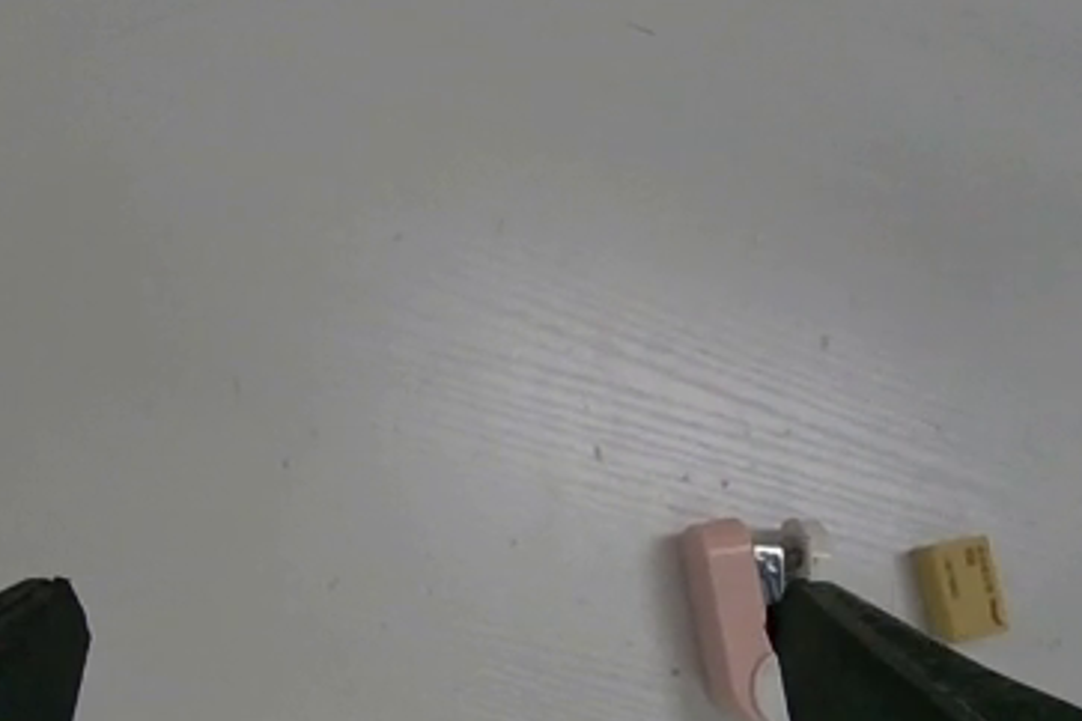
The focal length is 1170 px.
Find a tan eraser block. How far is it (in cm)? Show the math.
Location: (958, 579)
Edge pixels: (949, 540), (972, 639)
Size in pixels = √((972 − 949)² + (639 − 540)²) = 102 px
True size ≈ 3.2 cm
Depth = focal length × true size / size in pixels = 1170 × 3.2 / 102 = 36.7 cm
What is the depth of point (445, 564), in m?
0.355
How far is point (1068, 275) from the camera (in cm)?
41.4
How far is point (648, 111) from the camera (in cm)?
39.0
